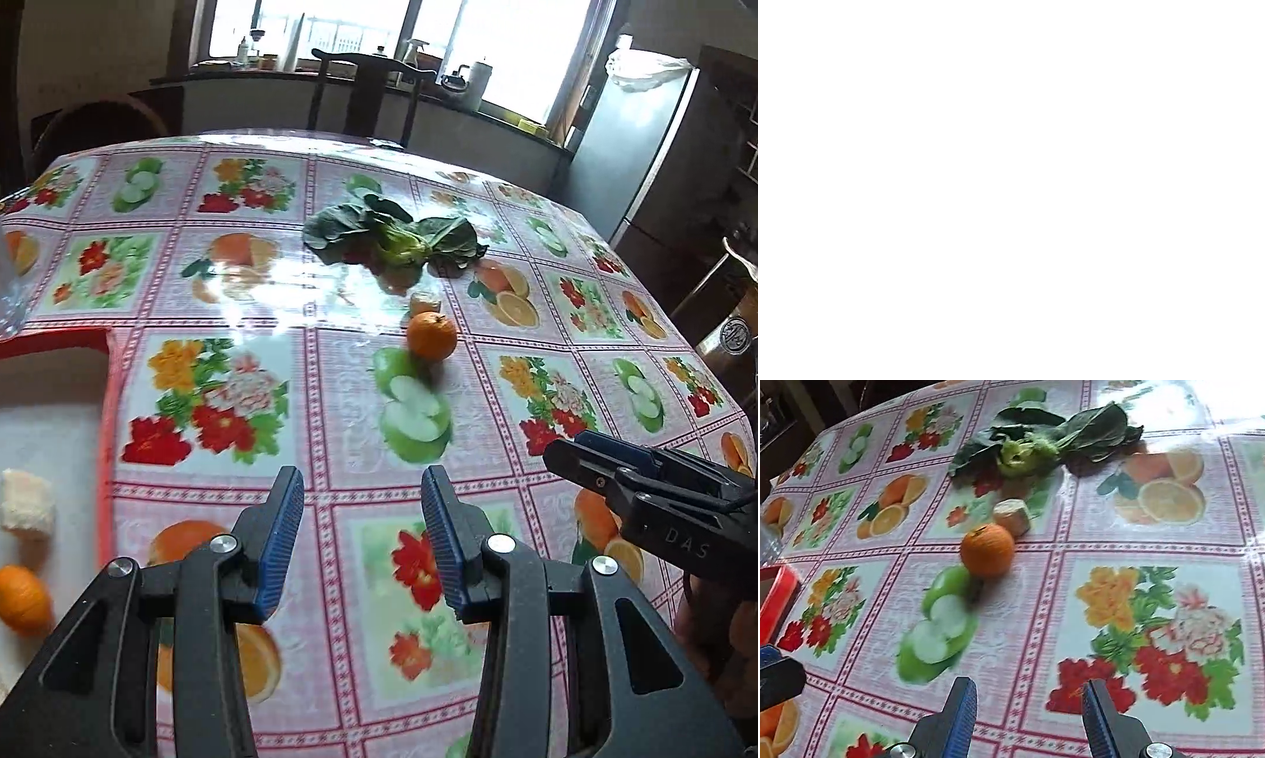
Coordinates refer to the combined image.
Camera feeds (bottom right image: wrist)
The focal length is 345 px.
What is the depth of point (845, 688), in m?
0.196
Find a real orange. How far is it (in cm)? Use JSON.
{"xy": [987, 551], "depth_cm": 20.1}
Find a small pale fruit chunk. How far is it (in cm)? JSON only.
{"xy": [1013, 516], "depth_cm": 22.4}
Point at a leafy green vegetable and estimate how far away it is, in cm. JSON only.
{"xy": [1045, 444], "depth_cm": 25.2}
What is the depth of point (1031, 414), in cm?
29.1
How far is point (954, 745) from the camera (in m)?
0.086
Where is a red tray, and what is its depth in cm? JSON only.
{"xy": [771, 605], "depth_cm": 24.2}
